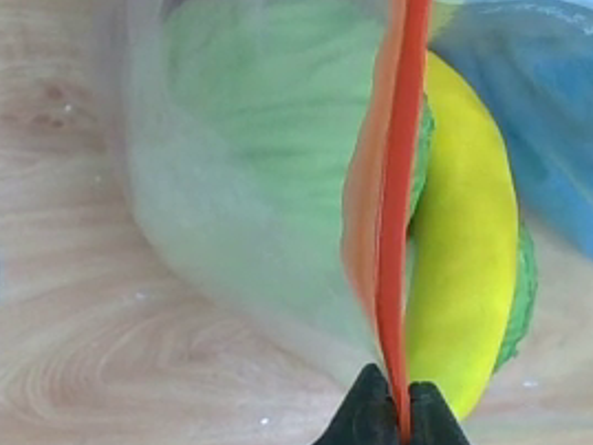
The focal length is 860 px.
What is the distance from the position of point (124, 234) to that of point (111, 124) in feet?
0.142

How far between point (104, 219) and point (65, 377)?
0.065 metres

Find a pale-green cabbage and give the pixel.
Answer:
(252, 124)

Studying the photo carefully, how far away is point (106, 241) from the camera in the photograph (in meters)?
0.354

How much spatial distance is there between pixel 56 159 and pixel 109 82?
0.119ft

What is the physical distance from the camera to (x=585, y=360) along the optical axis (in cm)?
42.0

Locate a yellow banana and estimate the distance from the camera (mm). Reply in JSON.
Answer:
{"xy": [472, 247], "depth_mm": 255}

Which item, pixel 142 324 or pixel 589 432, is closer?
pixel 142 324

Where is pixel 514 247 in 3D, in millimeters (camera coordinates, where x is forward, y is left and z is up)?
(264, -68, -8)

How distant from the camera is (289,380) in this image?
378 millimetres

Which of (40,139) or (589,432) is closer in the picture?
(40,139)

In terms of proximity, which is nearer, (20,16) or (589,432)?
(20,16)

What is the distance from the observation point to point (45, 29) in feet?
1.128

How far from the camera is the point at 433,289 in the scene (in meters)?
0.251

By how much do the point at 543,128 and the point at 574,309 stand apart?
103 mm

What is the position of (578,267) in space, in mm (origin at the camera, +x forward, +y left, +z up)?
(416, -141, -22)

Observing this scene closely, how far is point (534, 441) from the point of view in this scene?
0.415 metres

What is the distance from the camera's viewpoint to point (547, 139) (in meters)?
0.368

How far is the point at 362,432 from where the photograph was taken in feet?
0.364
